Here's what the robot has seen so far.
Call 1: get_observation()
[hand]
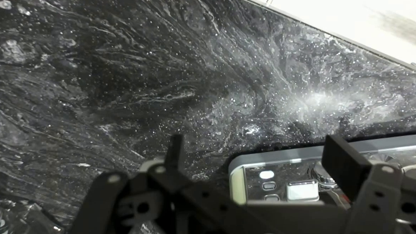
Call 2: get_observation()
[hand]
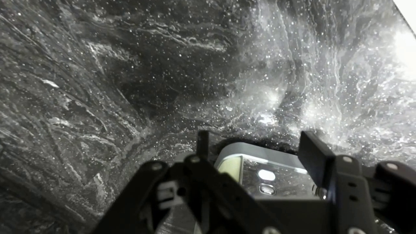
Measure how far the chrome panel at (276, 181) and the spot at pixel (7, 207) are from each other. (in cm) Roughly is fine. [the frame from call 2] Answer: approx 49 cm
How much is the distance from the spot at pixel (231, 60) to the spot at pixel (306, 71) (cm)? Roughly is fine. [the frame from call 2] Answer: approx 7 cm
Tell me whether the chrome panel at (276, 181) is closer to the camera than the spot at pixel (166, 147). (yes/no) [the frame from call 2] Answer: yes
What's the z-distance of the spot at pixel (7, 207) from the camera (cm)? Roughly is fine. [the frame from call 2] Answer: 43 cm or so.
